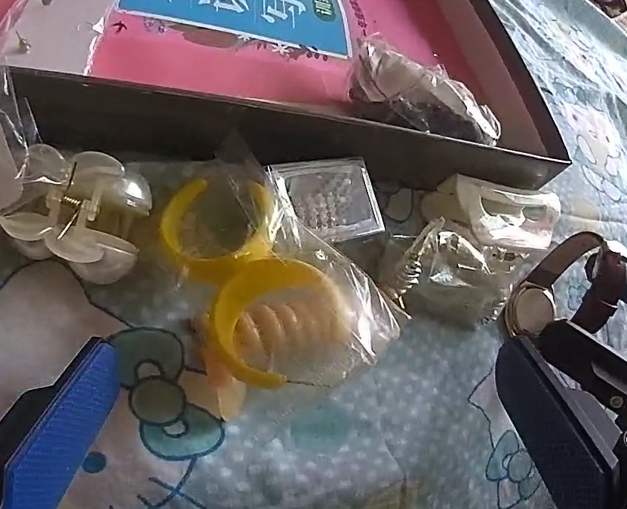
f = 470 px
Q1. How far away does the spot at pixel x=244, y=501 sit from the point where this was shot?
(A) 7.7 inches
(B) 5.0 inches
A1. (B) 5.0 inches

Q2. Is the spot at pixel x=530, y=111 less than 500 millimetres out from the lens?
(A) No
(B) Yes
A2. (B) Yes

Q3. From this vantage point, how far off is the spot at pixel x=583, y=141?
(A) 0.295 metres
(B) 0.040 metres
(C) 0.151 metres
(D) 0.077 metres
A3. (A) 0.295 metres

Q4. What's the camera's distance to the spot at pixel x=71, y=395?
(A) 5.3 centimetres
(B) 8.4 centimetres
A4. (B) 8.4 centimetres

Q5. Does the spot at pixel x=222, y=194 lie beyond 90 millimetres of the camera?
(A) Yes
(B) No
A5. (A) Yes

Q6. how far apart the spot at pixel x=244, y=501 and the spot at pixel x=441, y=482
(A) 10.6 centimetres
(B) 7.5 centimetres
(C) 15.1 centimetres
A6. (B) 7.5 centimetres

